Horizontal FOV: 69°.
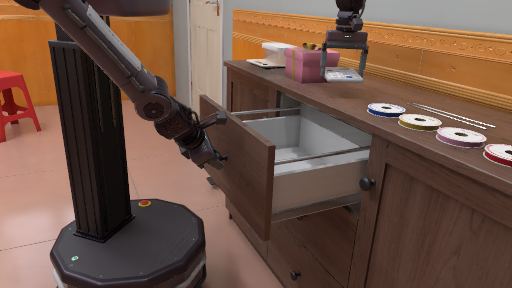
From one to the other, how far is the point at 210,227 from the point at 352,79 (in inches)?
43.74

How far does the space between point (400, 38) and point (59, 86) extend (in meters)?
1.109

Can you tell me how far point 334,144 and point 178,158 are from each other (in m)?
1.677

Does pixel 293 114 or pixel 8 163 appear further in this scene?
pixel 8 163

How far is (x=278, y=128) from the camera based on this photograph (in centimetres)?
126.2

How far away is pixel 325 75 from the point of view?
1.094m

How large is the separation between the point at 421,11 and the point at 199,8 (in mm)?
2317

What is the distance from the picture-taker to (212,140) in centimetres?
108.3

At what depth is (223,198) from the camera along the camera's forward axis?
2.119 metres

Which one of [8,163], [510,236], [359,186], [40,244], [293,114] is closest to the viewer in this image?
[510,236]

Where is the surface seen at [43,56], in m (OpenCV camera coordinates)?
(-2.003, -0.825, 3.539)

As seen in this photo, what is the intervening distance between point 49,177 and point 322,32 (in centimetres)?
180.5

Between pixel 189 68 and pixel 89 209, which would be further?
pixel 189 68

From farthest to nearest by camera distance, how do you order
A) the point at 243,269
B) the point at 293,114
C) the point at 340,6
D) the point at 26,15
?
the point at 26,15, the point at 243,269, the point at 293,114, the point at 340,6

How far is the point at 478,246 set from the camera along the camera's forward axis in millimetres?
676

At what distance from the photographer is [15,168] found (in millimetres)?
2373

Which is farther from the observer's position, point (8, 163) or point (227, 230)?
point (8, 163)

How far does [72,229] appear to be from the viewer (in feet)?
4.402

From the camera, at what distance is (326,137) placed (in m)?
1.171

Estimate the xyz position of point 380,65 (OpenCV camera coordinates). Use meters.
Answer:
(0.457, -0.288, 1.377)

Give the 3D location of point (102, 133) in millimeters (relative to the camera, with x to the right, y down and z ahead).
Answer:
(-490, -34, 1198)

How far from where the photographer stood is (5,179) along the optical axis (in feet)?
7.322

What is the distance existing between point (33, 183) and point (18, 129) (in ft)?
3.622
